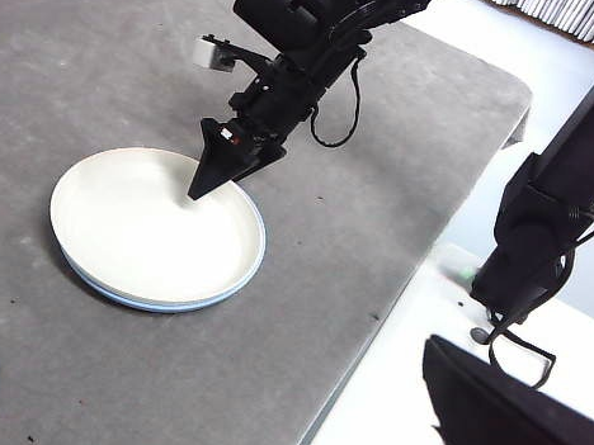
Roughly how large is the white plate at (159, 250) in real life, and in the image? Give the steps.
Real span ≈ 20.1 cm
Edges: (52, 195), (258, 264)
Span in pixels = √((258 − 52)² + (264 − 195)²) = 217 px
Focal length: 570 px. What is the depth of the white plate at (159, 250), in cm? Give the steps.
Depth = focal length × real span / span in pixels = 570 × 20.1 / 217 = 52.8 cm
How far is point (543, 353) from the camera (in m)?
0.54
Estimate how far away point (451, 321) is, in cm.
55.0
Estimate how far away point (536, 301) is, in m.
0.52
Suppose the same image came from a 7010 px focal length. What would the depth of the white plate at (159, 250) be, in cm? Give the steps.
Depth = focal length × real span / span in pixels = 7010 × 20.1 / 217 = 649.3 cm
